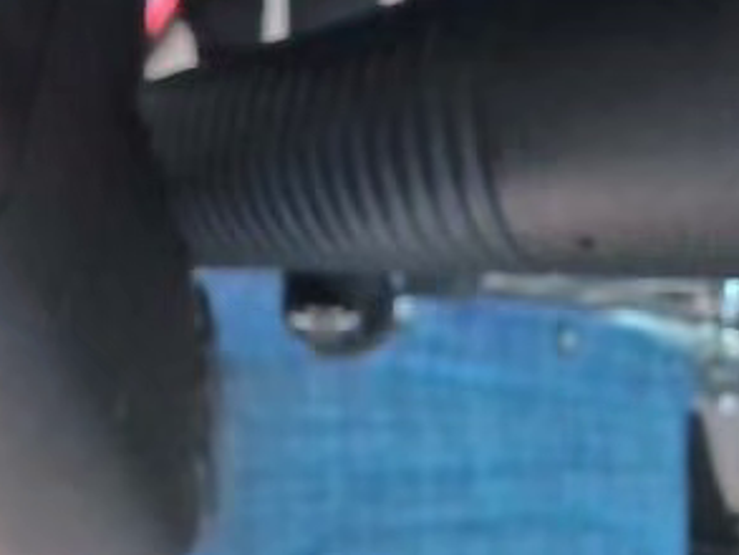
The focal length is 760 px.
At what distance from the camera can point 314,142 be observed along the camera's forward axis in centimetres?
6.6

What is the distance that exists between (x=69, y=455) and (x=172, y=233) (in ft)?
0.07

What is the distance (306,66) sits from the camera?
0.222 feet

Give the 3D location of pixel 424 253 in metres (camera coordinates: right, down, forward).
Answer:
(0.005, -0.002, 0.068)

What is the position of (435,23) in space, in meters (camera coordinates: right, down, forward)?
(0.005, -0.022, 0.065)

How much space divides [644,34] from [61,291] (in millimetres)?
48

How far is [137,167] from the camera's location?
0.07 metres

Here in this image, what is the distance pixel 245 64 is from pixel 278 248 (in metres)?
0.02

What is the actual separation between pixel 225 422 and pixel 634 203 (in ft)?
0.43

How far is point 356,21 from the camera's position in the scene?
70 mm

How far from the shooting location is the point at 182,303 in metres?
0.07

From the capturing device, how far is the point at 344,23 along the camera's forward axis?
0.07 metres

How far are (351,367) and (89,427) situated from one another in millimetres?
148

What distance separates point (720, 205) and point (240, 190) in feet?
0.12

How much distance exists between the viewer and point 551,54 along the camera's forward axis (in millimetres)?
60

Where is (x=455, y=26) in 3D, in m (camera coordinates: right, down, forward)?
(0.007, -0.021, 0.064)

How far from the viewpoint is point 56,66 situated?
2.16 inches

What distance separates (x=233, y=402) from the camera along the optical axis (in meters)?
0.18
